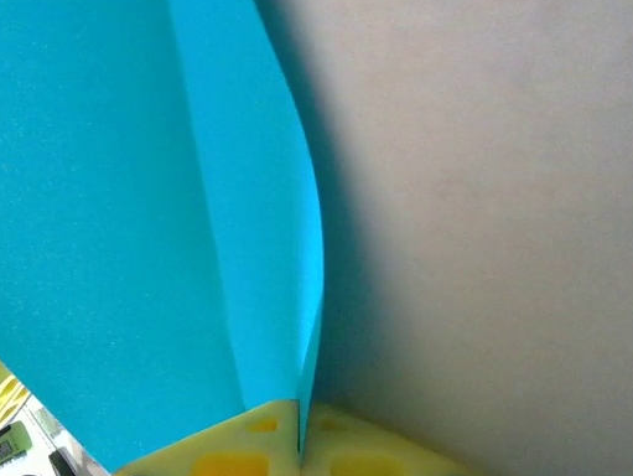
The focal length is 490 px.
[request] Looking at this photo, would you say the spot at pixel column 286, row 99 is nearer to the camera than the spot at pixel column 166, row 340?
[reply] Yes.
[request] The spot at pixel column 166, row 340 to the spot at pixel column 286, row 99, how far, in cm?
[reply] 5.9
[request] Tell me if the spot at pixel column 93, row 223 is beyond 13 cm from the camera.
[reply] No.
